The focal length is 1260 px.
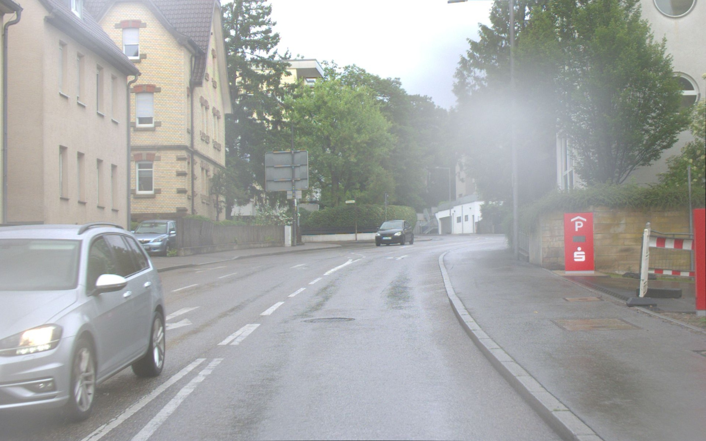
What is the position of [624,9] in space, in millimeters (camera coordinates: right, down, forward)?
(7105, -5322, 32681)

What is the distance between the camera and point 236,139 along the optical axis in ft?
258

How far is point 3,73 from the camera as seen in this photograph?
1196 inches

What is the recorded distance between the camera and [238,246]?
186ft

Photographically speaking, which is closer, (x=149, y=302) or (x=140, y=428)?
(x=140, y=428)

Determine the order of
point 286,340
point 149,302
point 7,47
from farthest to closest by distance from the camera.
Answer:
1. point 7,47
2. point 286,340
3. point 149,302

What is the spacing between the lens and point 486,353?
13.7 metres

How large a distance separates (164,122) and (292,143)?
16.3 m

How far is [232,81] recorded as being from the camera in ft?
220

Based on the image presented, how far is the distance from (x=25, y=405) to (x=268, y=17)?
220 ft

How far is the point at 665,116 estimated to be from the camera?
33305 millimetres

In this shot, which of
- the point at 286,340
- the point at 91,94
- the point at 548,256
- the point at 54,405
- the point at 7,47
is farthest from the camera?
the point at 91,94

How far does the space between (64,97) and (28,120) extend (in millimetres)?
1355

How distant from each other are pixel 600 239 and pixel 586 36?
12.5 metres

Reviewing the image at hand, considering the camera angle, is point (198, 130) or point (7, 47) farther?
point (198, 130)

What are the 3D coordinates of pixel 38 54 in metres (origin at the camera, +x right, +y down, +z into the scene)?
(-8.63, -4.43, 34.76)

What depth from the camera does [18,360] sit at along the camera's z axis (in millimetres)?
8901

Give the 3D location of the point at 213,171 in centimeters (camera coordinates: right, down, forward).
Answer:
(-666, -213, 6127)

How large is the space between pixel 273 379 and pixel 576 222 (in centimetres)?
1801

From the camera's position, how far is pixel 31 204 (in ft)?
113

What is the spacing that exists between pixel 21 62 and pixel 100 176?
5.61 m

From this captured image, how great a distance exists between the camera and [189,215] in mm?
56689

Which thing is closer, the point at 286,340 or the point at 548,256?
the point at 286,340
